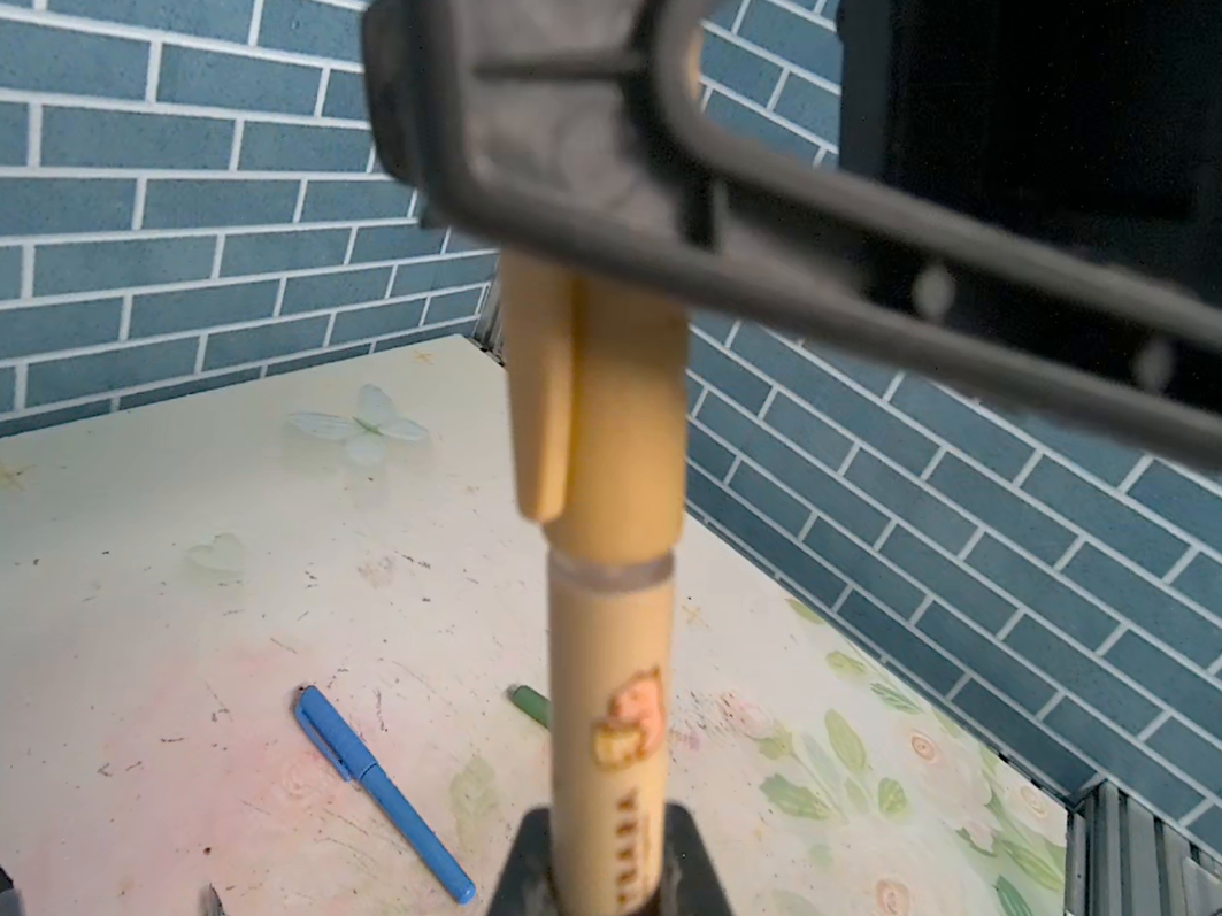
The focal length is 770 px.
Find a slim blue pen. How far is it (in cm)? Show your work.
Pixel: (320, 718)
Opposite edges: (300, 696), (470, 900)
Apparent size = √((470 − 300)² + (900 − 696)²) = 266 px
Real size ≈ 13.3 cm
Depth = focal length × real size / apparent size = 770 × 13.3 / 266 = 38.5 cm
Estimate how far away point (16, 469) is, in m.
0.477
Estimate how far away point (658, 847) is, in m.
0.078
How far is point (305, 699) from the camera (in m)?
0.422
